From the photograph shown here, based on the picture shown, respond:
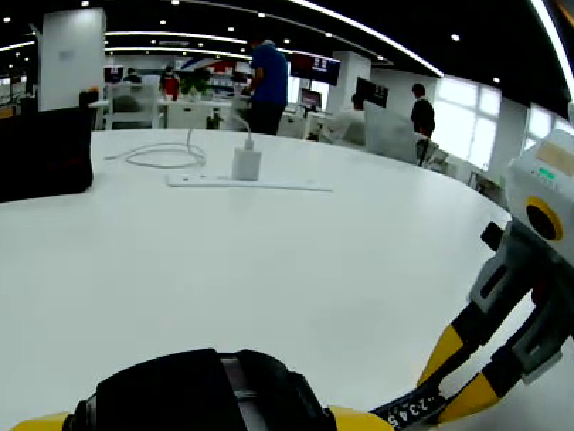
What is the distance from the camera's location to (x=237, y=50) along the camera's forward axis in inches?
219.54

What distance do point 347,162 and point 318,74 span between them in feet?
13.331

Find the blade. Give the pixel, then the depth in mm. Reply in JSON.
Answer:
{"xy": [414, 407], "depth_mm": 148}

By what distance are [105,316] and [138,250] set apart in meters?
0.093

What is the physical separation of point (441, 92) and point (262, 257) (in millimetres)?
6572

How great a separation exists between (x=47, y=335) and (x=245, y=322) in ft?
0.455

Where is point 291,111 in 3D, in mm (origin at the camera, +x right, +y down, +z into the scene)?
(110, -1401, 3929)

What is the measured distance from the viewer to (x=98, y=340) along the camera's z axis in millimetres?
148

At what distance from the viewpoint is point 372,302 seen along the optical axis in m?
0.261

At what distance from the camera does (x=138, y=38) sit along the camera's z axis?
4856 millimetres

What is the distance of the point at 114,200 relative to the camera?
344 millimetres

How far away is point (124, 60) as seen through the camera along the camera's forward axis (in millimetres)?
4836

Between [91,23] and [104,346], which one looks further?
[91,23]

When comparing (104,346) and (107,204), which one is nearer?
(104,346)

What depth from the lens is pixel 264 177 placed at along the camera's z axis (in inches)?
21.63

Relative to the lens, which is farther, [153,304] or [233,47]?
[233,47]

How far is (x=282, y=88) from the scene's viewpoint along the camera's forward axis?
9.526ft

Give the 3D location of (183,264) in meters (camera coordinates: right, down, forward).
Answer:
(-0.089, 0.042, 0.249)
